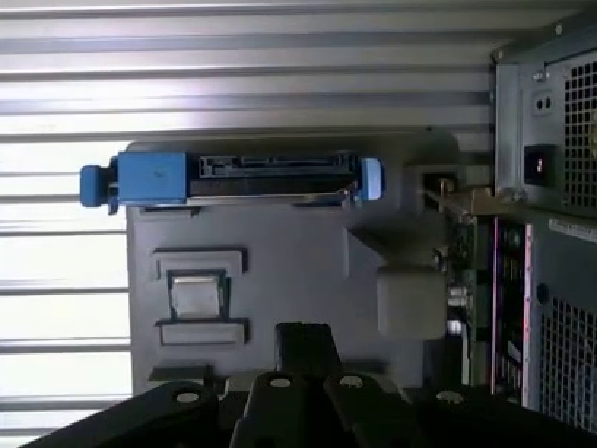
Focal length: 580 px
The camera is separated from point <159, 41> by 14 inches.
Point <18, 330> has a depth from the camera of 15 inches.
When point <2, 205> and point <153, 167> are compared by camera distance, the farther is point <2, 205>.
The estimated depth of point <310, 82> from the camera is 15 inches.
The camera sees point <145, 118> at a depth of 14 inches.
Point <18, 330> and point <421, 352> are 10 inches apart.
From the viewpoint of this photo, point <421, 352> is 15 inches away.
